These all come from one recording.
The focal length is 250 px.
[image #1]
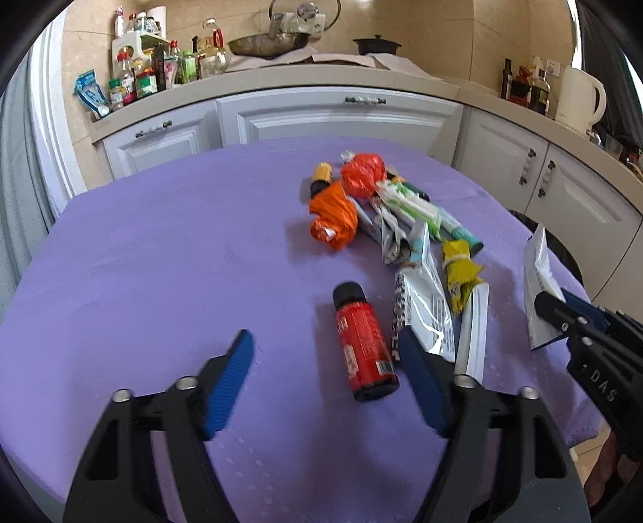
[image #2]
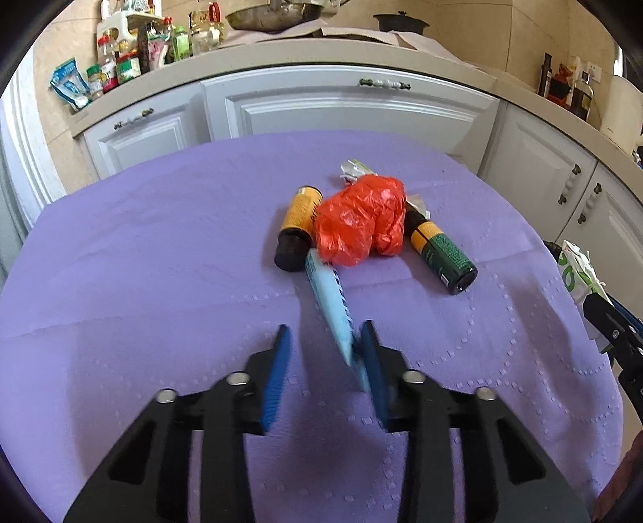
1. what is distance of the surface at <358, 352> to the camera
4.4 inches
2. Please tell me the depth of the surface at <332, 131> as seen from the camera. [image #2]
13.0 inches
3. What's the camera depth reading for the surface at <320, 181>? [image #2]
9.1 inches
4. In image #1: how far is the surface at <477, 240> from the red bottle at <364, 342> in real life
5.8 inches
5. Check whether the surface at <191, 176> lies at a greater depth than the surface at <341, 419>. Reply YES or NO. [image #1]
YES
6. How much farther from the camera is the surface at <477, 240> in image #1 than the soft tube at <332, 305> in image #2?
2.6 inches
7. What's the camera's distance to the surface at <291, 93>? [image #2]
16.4 inches
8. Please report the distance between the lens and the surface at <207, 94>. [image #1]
18.3 inches
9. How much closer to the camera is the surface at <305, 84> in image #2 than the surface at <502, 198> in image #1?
8.6 inches
